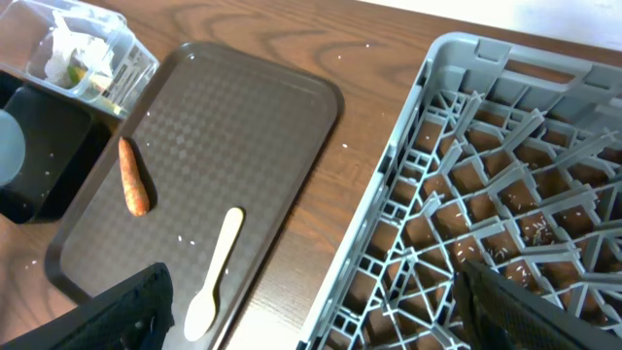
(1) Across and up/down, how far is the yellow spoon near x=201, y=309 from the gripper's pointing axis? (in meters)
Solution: 0.128 meters left, 0.233 meters down
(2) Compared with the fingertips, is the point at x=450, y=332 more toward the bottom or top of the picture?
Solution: bottom
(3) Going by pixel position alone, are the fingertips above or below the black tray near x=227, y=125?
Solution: below
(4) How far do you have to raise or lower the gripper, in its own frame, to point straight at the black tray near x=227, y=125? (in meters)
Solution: 0.054 meters down
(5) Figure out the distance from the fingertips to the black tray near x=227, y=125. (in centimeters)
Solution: about 38.8 centimeters
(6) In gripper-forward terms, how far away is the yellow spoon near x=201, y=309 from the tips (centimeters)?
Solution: about 20.1 centimeters
